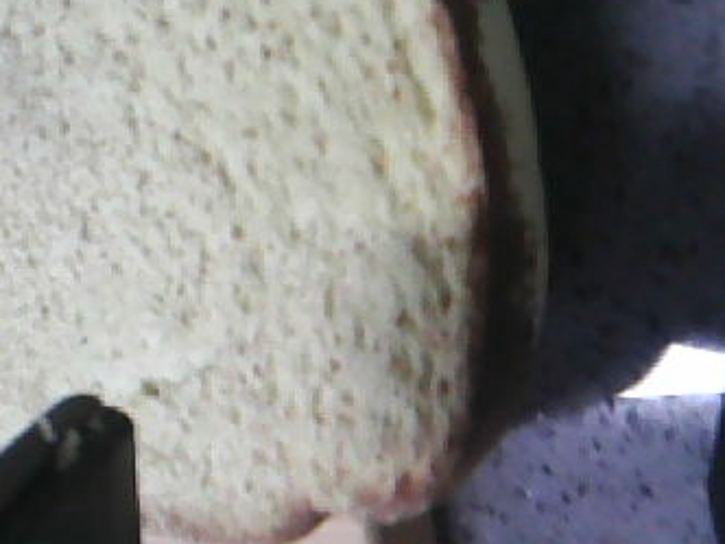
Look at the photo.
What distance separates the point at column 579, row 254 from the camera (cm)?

The depth is 17 cm.

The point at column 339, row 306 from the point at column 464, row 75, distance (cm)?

It comes to 4 cm.

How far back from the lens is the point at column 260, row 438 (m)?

Somewhere near 0.17 m.

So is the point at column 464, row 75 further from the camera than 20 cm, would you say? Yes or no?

no

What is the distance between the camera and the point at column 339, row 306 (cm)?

Estimated at 16 cm.

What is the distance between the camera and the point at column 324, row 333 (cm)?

Roughly 16 cm.

